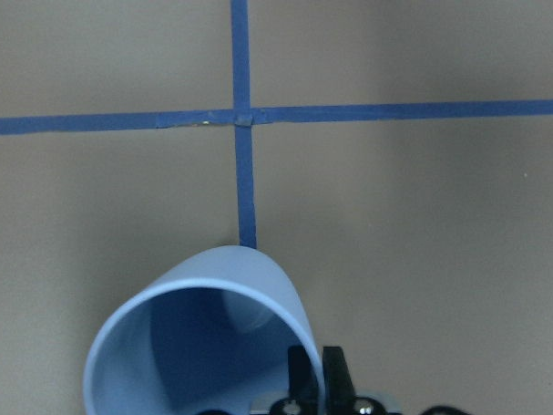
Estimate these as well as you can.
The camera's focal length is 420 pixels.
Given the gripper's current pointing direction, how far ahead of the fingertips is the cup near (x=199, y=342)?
5.5 cm more.
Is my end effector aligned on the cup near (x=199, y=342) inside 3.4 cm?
no
